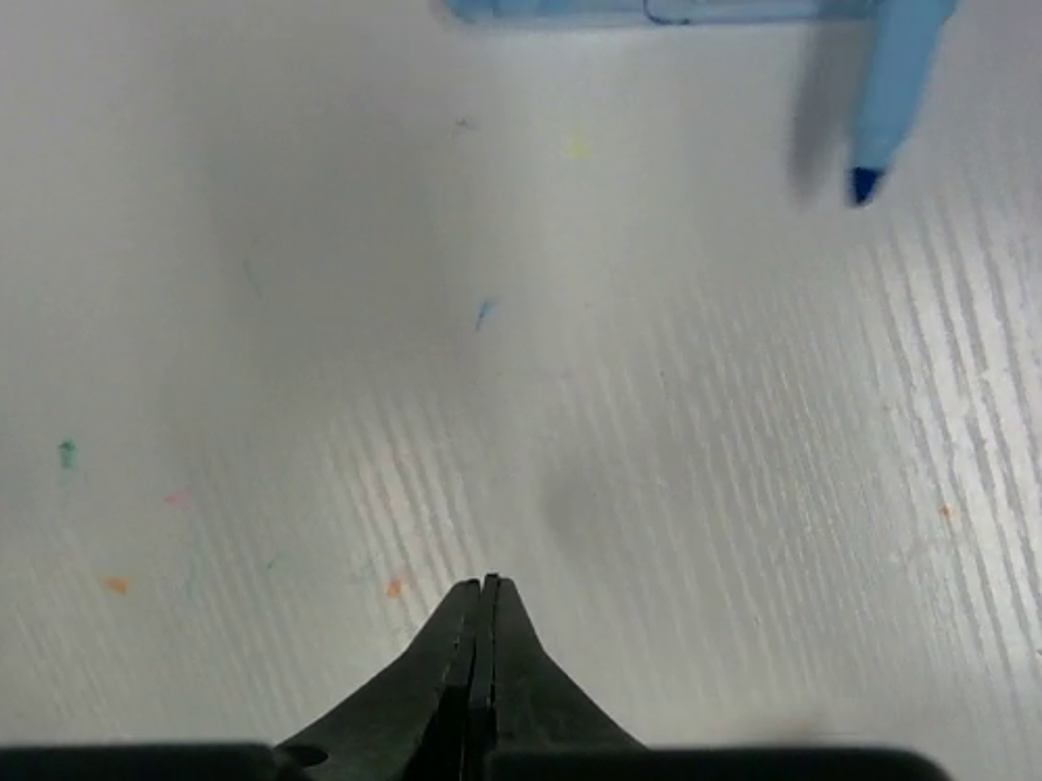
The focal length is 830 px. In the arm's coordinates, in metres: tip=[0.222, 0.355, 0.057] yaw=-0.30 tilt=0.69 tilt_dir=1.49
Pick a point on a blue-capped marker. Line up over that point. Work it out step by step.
Blue-capped marker: pixel (911, 13)
Where the gripper would land: (513, 552)
Gap right in the image ≈ 0.070 m
Gap up in the image ≈ 0.096 m
Image right, in the arm's axes = (cos(yaw), sin(yaw)) = (cos(-0.30), sin(-0.30)) = (0.955, -0.296)
Image up, in the arm's axes = (-sin(yaw), cos(yaw)) = (0.296, 0.955)
Move = gap right × image right + gap up × image up = 0.070 × (0.955, -0.296) + 0.096 × (0.296, 0.955) = (0.095, 0.071) m
New position = tip + move = (0.222, 0.355) + (0.095, 0.071) = (0.317, 0.426) m
Distance to move = √(0.095² + 0.071²) = 0.119 m
Lined up before the move (within 0.02 m)? 0.119 ≥ 0.02, so no
